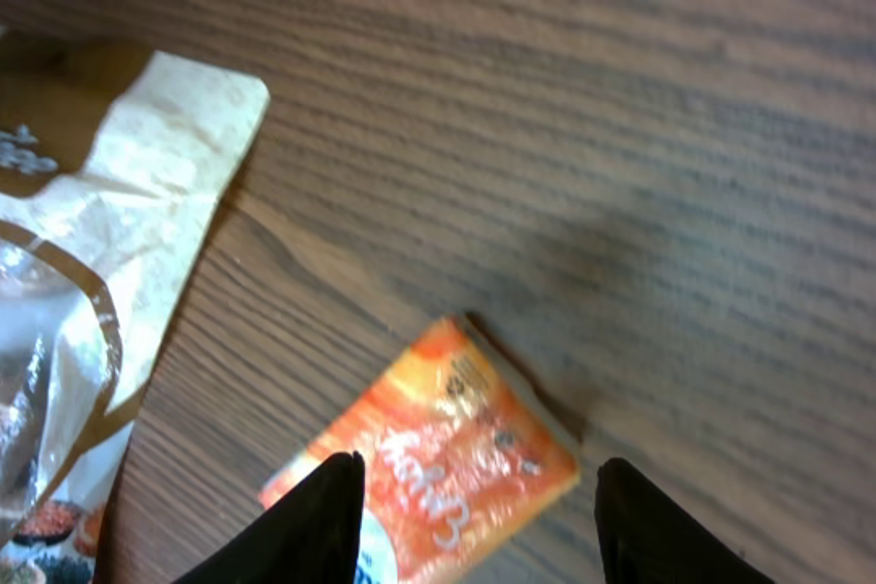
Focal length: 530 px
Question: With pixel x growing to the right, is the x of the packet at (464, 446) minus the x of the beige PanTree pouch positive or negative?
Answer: positive

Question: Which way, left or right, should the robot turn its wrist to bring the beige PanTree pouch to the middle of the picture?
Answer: left

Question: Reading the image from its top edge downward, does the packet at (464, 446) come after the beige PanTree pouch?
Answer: yes

